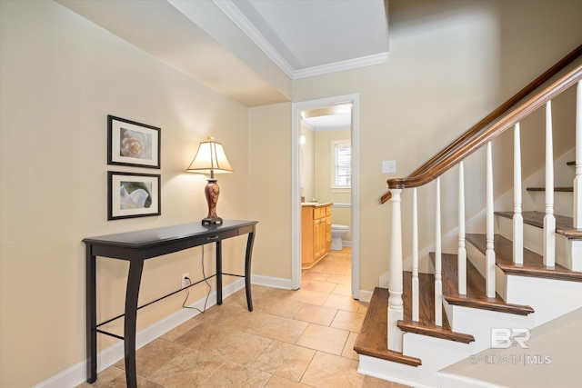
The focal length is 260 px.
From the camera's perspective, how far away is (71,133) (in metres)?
1.50

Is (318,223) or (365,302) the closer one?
(365,302)

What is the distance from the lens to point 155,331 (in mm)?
1975

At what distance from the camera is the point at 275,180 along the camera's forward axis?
9.96 ft

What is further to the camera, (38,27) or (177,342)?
(177,342)

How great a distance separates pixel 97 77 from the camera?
1621mm

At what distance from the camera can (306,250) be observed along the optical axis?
3688mm

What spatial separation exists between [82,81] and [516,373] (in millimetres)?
2894

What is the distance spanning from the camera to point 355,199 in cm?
263

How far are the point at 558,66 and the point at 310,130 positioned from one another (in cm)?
388

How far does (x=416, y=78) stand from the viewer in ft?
7.97

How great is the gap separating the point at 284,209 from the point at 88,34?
2146 millimetres

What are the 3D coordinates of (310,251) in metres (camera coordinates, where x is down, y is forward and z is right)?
(0.81, 3.71, 0.28)

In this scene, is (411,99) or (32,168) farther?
(411,99)

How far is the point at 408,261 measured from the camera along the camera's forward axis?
8.00 feet

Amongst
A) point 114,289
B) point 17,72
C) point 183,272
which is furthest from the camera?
point 183,272

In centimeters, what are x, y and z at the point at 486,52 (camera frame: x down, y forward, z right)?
(-120, 222, 165)

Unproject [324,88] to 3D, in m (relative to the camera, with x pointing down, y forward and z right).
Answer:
(-1.13, 2.80, 0.35)

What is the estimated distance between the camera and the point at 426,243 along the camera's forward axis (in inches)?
93.7

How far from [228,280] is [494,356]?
7.33 ft

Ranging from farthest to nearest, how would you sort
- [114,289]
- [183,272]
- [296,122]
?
1. [296,122]
2. [183,272]
3. [114,289]

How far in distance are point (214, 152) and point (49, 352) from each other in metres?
1.58

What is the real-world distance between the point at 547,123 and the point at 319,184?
4.44m
